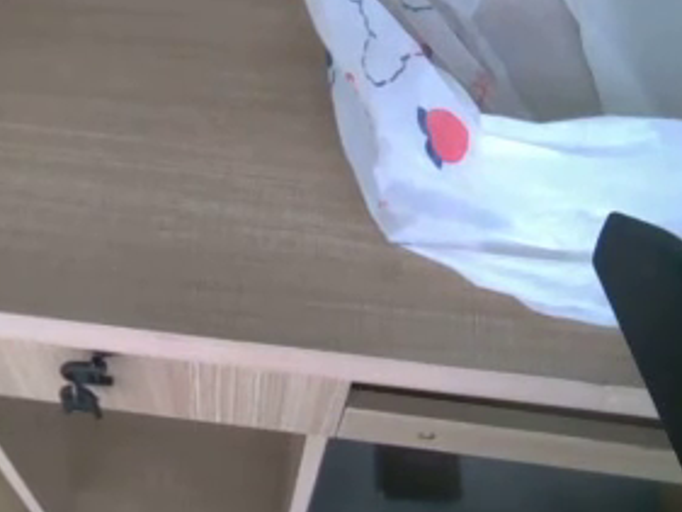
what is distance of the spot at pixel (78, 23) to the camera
The camera is 518 millimeters from the spot at pixel (78, 23).
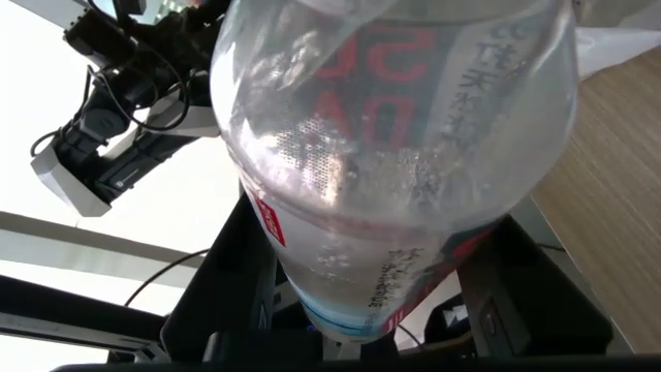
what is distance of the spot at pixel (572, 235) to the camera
The camera is 312 millimeters from the spot at pixel (572, 235).
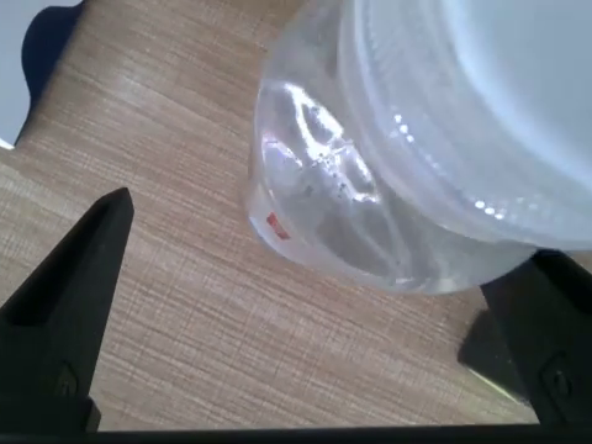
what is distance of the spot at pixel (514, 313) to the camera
The camera is 99 millimeters from the spot at pixel (514, 313).
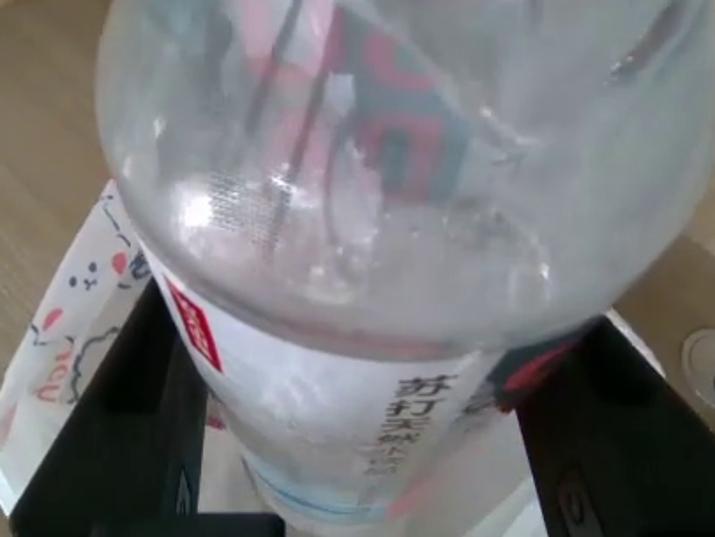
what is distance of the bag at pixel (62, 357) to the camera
The camera is 240 millimeters from the bag at pixel (62, 357).
